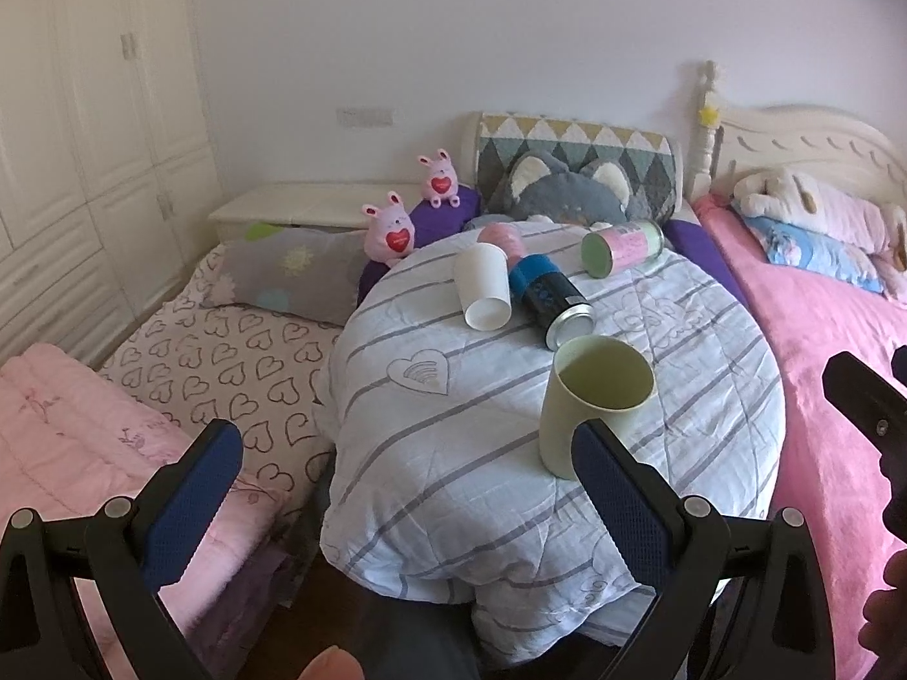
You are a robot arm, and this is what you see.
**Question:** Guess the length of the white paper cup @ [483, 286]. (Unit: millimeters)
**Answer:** The longest side of the white paper cup @ [483, 286] is approximately 104 mm.

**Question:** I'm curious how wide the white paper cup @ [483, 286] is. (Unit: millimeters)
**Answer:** The white paper cup @ [483, 286] is roughly 57 mm across.

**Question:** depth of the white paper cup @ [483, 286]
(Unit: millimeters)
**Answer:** Seen from the camera, the white paper cup @ [483, 286] lies at a depth of 423 mm.

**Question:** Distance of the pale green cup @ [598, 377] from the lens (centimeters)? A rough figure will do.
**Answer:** The range from the camera to the pale green cup @ [598, 377] is 28 cm.

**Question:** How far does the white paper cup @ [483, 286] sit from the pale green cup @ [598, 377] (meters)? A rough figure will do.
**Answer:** The straight-line distance between the pale green cup @ [598, 377] and the white paper cup @ [483, 286] is 0.17 m.

